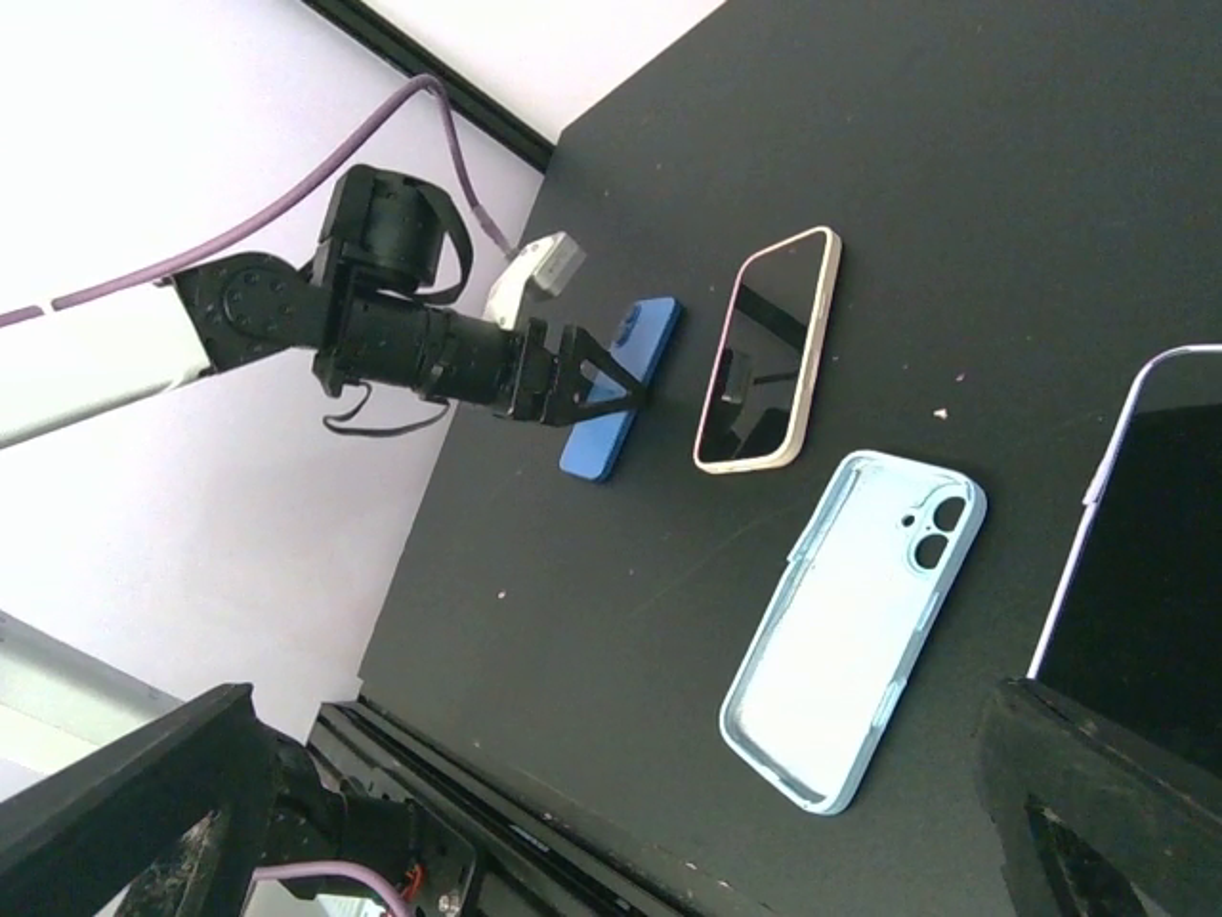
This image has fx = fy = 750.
Report the longest visible dimension of the phone case at <854, 627>. Give it in cm. Answer: 15.3 centimeters
